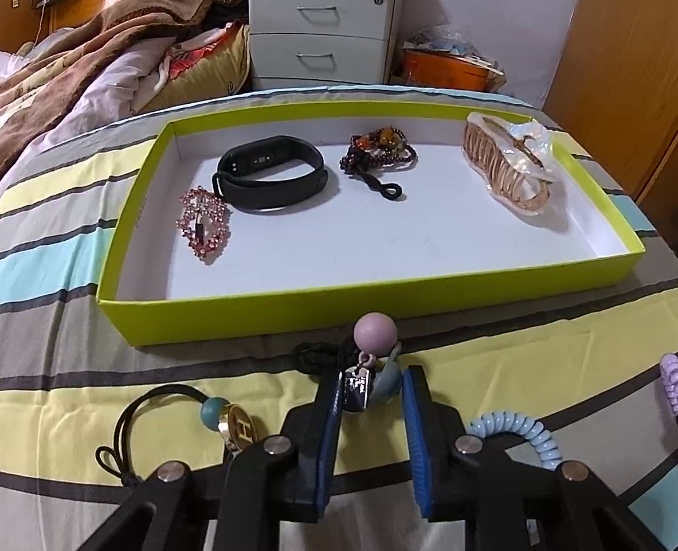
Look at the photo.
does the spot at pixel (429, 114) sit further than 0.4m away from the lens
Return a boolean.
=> false
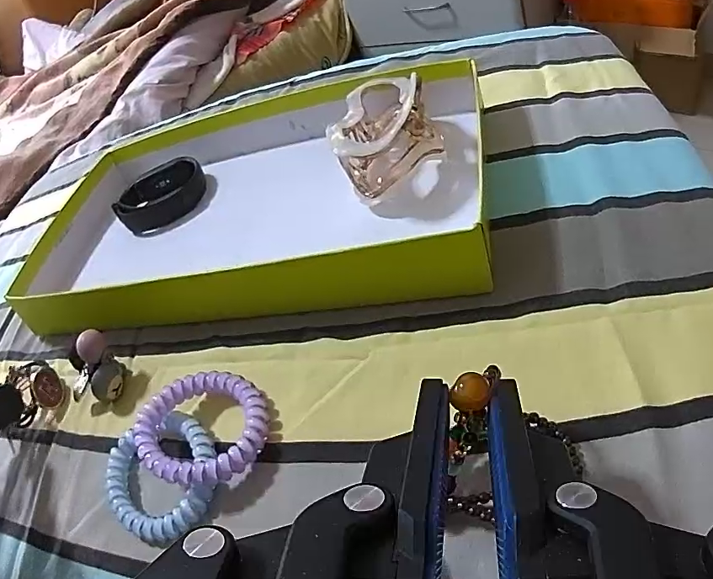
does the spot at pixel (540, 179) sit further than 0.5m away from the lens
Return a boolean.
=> false
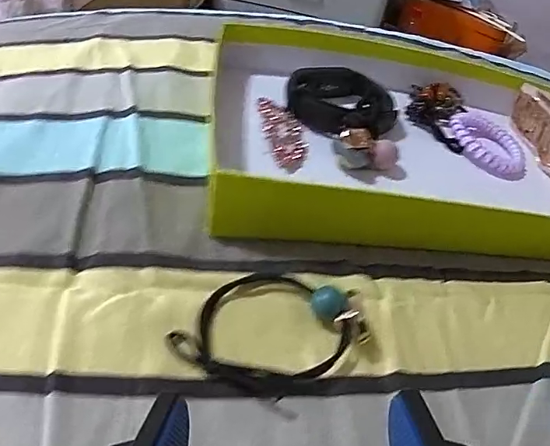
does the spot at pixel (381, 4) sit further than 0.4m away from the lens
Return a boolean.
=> true
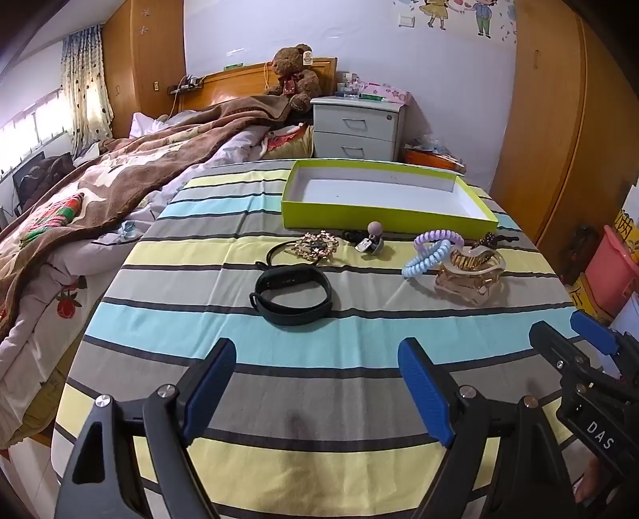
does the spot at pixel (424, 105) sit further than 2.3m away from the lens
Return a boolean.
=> false
